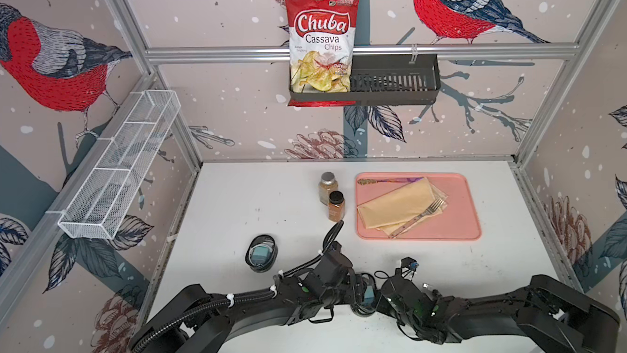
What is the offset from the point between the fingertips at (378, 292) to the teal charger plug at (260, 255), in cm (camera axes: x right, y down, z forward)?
-32.7, -9.0, 4.9
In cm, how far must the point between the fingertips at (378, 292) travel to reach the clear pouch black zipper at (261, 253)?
34.2
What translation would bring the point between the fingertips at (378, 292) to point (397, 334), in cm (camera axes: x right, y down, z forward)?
4.2, 8.4, -6.1
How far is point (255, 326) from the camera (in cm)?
53.7
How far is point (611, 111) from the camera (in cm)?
83.3
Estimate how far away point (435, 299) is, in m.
0.718
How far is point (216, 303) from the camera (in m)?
0.490
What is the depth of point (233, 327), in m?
0.472
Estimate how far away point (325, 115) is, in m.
1.140
